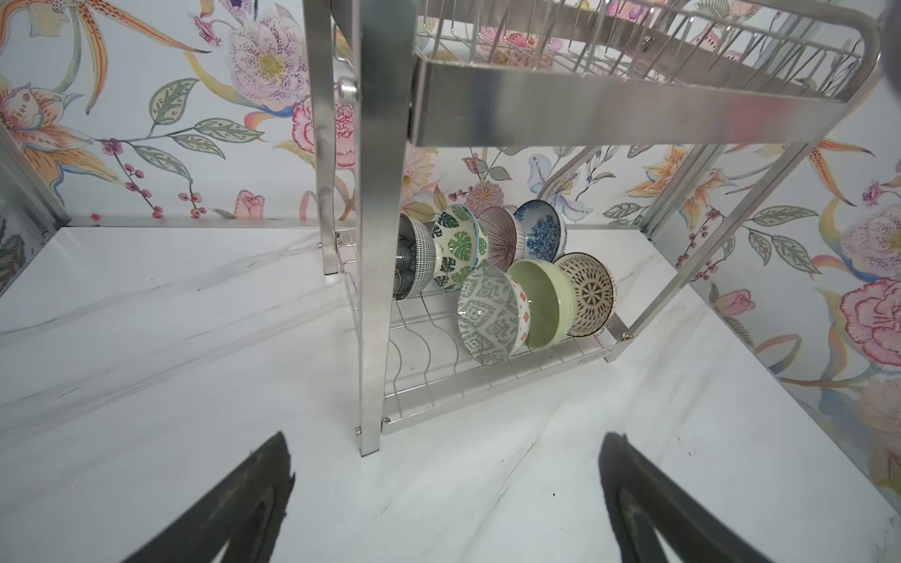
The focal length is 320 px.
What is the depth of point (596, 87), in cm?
14.0
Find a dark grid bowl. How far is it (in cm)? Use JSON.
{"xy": [419, 261], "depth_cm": 40.3}
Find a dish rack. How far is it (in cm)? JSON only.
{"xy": [381, 292], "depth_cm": 18.4}
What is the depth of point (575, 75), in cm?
13.2
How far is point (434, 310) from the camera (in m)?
0.501
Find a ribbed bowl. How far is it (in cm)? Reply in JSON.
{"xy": [500, 238], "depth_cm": 51.1}
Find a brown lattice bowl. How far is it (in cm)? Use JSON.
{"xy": [587, 292], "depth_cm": 44.5}
